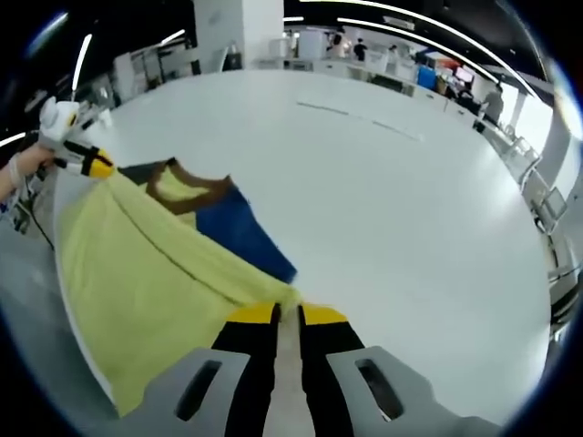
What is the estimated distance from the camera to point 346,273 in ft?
0.46

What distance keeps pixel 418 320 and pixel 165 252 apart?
0.22 metres

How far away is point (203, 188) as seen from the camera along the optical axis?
0.644 feet

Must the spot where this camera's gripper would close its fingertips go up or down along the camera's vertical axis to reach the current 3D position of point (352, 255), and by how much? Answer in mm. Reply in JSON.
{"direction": "up", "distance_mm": 26}

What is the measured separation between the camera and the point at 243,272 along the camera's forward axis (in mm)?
133

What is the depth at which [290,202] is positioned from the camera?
186mm

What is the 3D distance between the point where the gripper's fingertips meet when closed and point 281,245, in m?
0.05

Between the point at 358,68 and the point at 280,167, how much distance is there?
89.62 inches

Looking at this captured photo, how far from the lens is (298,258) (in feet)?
0.49

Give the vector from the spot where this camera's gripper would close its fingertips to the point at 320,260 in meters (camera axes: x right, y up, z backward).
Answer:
(0.013, 0.023, -0.019)

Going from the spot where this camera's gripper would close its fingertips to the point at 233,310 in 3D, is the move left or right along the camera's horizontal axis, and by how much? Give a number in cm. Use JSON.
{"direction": "left", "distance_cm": 4.9}

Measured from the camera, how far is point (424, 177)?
0.735 ft

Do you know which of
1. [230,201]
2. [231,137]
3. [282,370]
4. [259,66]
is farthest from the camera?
[259,66]

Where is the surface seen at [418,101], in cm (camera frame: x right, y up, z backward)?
(59.4, 53.6, -60.9)

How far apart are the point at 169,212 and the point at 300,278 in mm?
145

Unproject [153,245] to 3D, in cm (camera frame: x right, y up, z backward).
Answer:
(-12.7, -2.5, -14.9)

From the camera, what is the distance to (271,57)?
193.9cm

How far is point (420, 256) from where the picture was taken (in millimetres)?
145

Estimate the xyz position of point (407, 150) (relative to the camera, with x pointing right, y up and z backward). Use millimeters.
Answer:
(204, 117, -271)

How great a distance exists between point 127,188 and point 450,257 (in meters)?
0.41

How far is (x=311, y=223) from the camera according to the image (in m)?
0.17

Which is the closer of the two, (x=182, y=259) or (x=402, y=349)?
(x=402, y=349)

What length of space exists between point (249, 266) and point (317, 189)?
0.352ft

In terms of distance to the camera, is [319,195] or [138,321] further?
[319,195]

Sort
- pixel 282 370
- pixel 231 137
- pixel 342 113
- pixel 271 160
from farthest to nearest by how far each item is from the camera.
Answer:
pixel 342 113 → pixel 231 137 → pixel 271 160 → pixel 282 370

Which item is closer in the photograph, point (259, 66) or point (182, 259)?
point (182, 259)

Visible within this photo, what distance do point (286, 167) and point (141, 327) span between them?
8.77 inches
